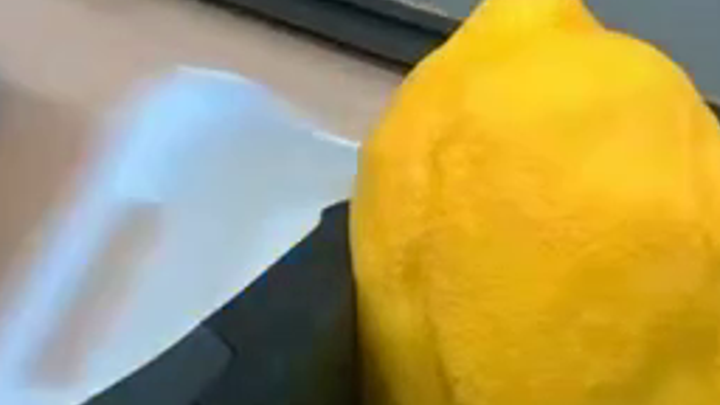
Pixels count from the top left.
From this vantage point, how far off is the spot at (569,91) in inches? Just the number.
3.2

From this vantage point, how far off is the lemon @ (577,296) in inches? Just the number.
2.9

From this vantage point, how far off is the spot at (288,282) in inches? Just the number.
3.5

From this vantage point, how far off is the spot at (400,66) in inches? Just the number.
13.6

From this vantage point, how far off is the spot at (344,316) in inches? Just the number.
3.2

